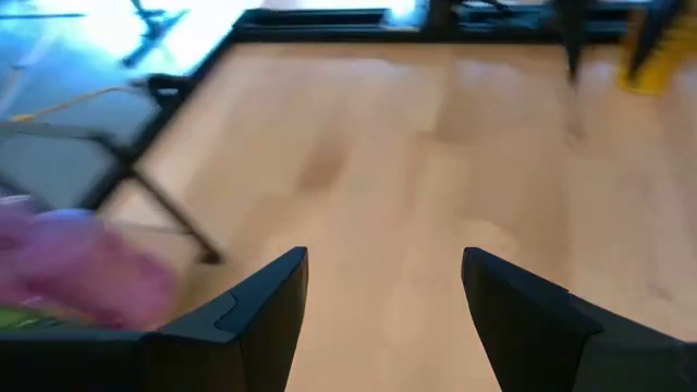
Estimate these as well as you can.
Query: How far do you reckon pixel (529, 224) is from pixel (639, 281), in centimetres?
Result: 9.3 centimeters
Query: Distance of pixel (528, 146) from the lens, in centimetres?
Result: 38.7 centimeters
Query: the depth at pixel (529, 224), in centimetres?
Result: 33.1 centimeters
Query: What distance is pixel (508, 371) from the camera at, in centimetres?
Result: 8.1 centimeters
